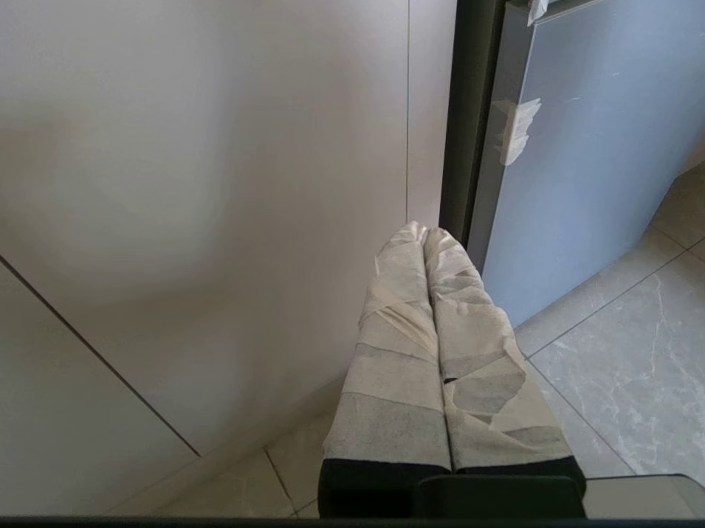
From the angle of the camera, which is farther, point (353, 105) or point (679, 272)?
point (679, 272)

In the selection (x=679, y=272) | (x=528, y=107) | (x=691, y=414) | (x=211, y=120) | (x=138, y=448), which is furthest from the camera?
(x=679, y=272)

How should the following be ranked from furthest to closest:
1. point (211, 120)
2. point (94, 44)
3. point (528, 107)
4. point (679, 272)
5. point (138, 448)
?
point (679, 272)
point (138, 448)
point (528, 107)
point (211, 120)
point (94, 44)

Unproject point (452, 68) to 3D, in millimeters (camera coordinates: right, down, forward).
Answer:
(134, -261, 641)

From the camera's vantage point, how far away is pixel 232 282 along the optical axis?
63.0cm

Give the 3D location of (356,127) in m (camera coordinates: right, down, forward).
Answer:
(0.005, -0.163, 0.578)

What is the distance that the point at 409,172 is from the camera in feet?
2.256

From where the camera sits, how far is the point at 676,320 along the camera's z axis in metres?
1.149

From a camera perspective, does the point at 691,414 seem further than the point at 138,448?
Yes

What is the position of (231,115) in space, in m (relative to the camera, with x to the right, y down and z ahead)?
(-0.117, -0.144, 0.475)

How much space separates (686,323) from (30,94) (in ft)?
4.404

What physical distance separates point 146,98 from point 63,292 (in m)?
0.219

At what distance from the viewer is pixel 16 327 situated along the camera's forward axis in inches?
19.56

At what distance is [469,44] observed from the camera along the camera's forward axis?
597 mm

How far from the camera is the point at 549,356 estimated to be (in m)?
1.118

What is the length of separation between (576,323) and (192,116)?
1037mm

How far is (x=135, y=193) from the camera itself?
18.65 inches

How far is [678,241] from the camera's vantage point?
1293 mm

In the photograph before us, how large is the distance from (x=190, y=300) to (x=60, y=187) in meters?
0.218

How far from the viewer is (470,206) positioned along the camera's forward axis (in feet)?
2.515

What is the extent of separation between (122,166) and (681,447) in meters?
1.141

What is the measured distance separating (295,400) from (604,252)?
2.593 ft

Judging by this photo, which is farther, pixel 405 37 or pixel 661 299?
pixel 661 299
